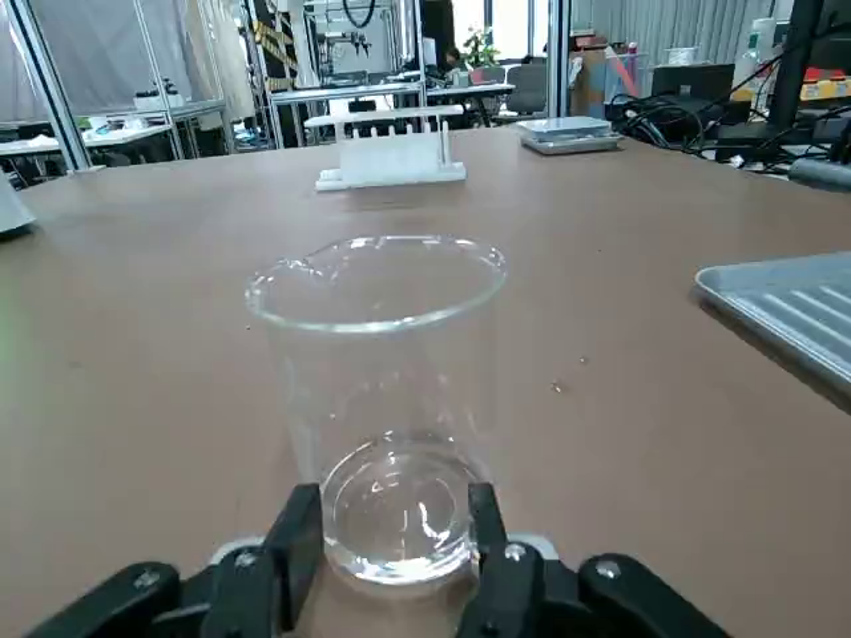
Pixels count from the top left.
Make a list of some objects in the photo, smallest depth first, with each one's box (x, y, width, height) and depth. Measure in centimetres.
1. grey plastic tray: [695, 253, 156, 138]; 31.4 cm
2. digital scale: [516, 116, 106, 40]; 88.4 cm
3. black monitor stand: [718, 0, 106, 146]; 90.5 cm
4. white plastic bottle: [734, 32, 25, 58]; 112.9 cm

